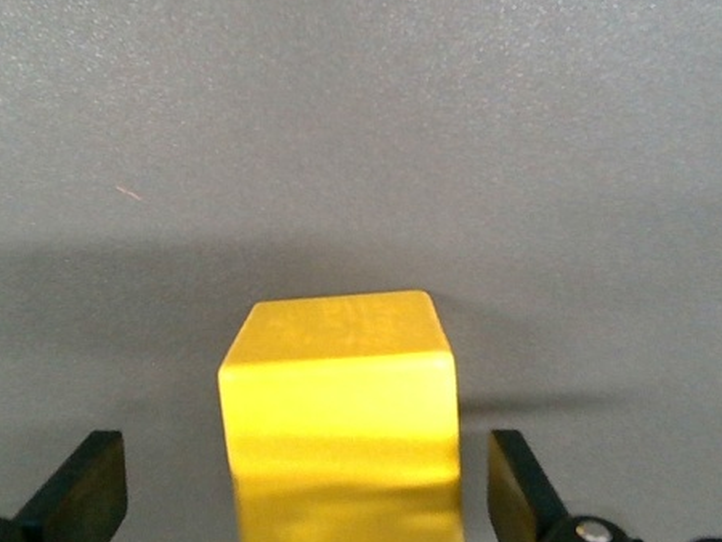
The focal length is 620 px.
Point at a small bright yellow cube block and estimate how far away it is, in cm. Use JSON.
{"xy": [342, 425], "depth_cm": 12.4}
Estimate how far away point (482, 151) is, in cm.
17.2
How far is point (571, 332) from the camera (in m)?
0.179
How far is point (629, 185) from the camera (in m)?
0.173
